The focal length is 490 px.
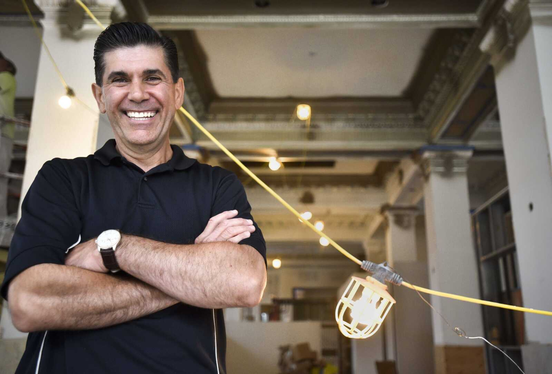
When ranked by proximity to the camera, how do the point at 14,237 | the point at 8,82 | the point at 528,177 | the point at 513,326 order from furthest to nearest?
the point at 513,326 → the point at 528,177 → the point at 8,82 → the point at 14,237

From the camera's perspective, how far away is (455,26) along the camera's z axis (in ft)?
15.7

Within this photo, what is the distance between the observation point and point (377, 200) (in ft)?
33.7

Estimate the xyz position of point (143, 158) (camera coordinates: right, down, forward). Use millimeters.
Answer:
(-354, -76, 1315)

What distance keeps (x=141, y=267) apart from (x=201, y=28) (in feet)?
13.8

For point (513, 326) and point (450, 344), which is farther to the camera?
point (450, 344)

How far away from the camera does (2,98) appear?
310 centimetres

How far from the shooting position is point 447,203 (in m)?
6.98

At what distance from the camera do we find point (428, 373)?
868 centimetres

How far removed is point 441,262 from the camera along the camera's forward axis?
6.61 metres

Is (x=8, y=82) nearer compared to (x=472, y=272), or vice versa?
(x=8, y=82)

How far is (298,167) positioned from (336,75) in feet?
9.78

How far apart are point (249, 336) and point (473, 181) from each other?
17.5 feet

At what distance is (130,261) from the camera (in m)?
1.06

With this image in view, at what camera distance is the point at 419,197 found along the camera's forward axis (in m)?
9.27

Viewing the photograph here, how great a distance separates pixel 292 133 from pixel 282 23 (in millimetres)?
2837

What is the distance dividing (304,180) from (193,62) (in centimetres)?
456

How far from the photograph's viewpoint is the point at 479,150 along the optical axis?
7.46 metres

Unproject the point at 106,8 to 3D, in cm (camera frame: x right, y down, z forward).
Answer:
(-129, -135, 374)

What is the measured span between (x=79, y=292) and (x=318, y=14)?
4245 millimetres

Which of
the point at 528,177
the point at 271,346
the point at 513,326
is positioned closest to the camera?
the point at 528,177

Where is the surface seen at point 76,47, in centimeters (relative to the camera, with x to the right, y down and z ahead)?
(-145, -101, 359)

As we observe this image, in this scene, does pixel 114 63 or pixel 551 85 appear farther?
pixel 551 85
